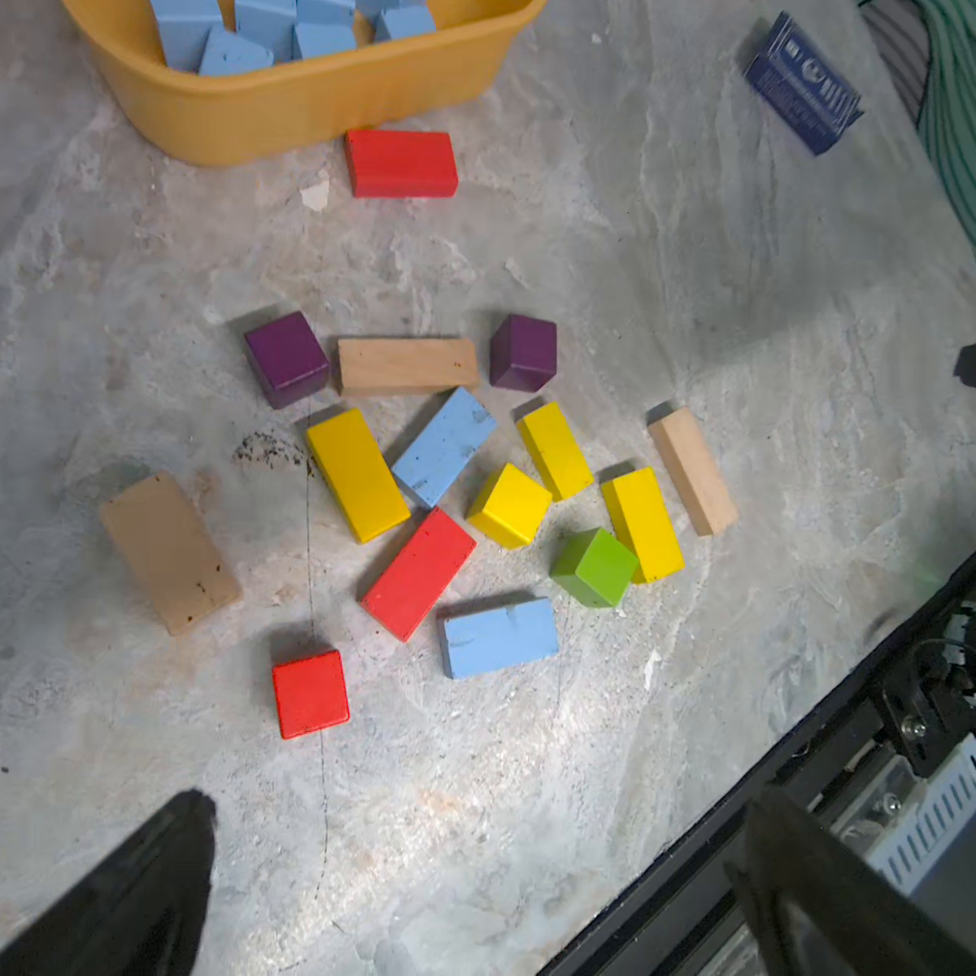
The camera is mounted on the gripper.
If the picture were reflected across its vertical centre line, is the blue building block at <512, 635> then to the left or right of the light-blue building block at <181, 52>?
Left.

To grab the blue building block at <512, 635> from the side while staying clear of the light-blue building block at <181, 52>, approach from its right or left side, camera's view?
Right.

Which half, top or bottom, does the yellow tub at <214, 119> occupy after the frame is given a three-quarter turn anticlockwise?
Top.

